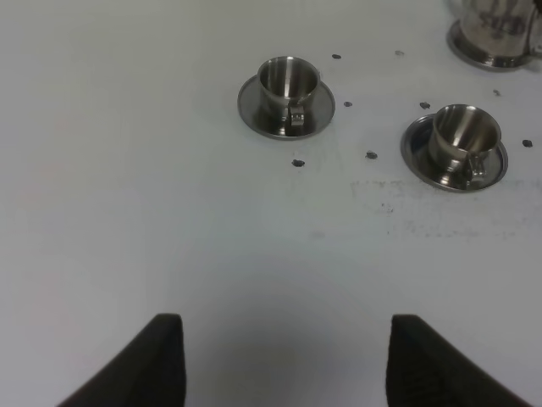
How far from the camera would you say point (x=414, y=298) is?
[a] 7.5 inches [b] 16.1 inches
[b]
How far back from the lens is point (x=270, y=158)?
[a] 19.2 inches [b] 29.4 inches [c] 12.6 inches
[a]
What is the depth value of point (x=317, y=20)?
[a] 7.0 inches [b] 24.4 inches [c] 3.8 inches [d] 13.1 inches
[b]
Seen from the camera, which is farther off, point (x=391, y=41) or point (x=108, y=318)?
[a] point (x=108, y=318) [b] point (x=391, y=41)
[b]
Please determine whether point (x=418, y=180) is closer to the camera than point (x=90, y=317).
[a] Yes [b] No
[b]
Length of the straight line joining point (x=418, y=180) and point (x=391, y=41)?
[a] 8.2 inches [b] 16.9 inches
[a]
